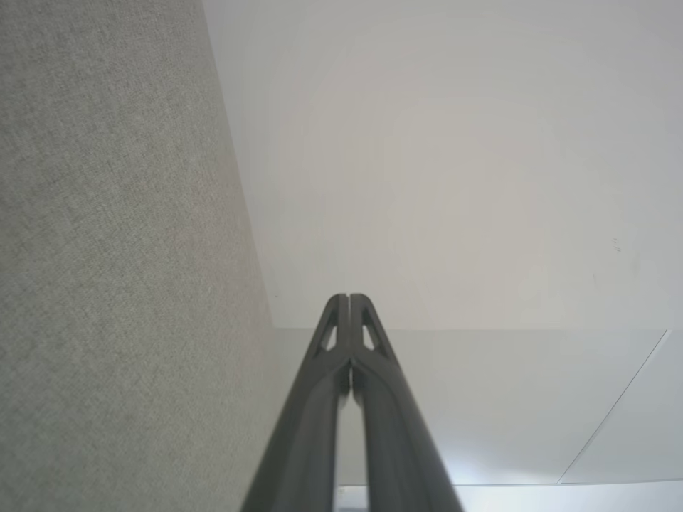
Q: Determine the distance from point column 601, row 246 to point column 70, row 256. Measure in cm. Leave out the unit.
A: 74.9
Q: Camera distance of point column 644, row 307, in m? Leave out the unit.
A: 0.688
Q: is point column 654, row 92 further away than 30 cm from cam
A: Yes.
